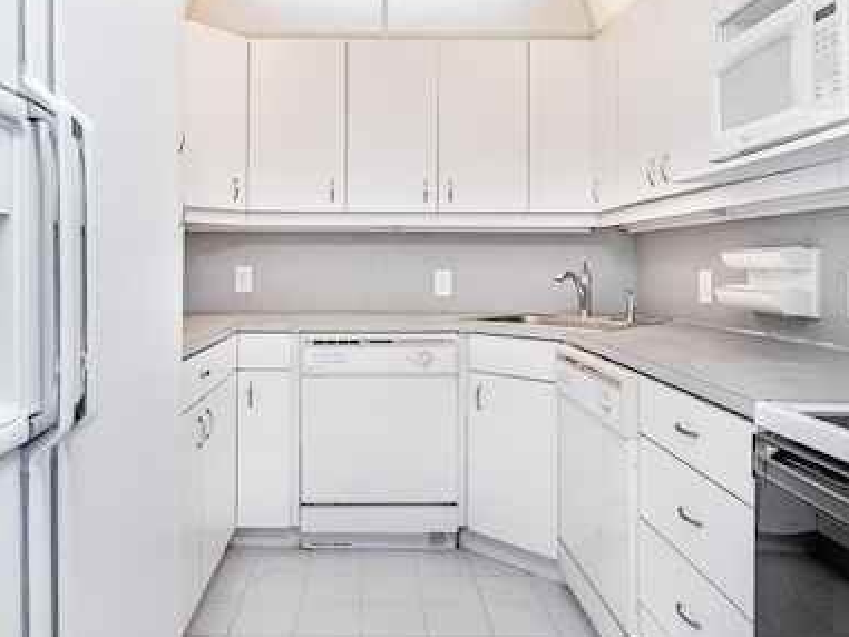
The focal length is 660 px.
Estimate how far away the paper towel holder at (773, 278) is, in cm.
193.9
